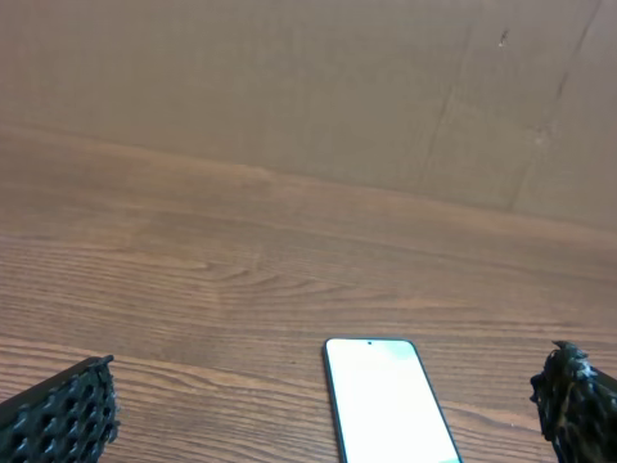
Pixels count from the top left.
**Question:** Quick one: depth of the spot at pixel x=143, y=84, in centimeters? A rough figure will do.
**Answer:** 57 centimeters

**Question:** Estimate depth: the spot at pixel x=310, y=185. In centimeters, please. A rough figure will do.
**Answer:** 59 centimeters

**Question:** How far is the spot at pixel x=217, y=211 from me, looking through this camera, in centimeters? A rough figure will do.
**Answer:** 48 centimeters

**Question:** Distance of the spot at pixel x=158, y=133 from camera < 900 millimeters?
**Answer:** Yes

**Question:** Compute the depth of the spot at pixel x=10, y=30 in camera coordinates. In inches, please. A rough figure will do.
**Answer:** 21 inches

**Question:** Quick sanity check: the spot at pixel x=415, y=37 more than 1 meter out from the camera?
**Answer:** No

